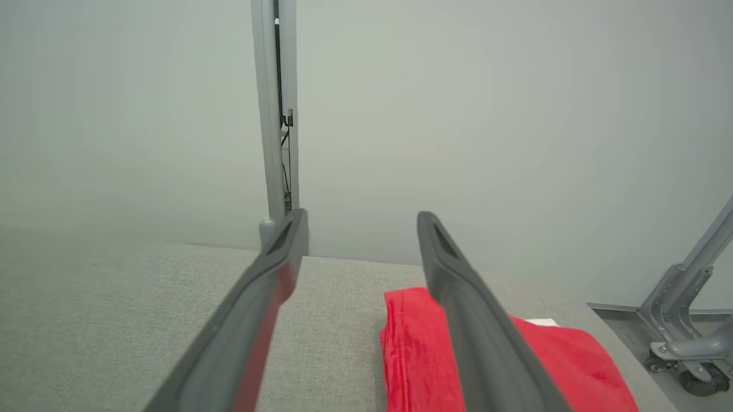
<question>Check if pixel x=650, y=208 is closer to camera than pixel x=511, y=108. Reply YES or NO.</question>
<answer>NO</answer>
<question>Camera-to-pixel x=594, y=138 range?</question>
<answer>roughly 57.1 cm</answer>
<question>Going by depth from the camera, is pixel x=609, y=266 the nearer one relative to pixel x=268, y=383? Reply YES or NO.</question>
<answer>NO</answer>
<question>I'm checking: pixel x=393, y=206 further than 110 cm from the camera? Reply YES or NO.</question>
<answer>NO</answer>
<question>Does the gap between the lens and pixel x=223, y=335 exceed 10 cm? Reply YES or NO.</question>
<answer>NO</answer>
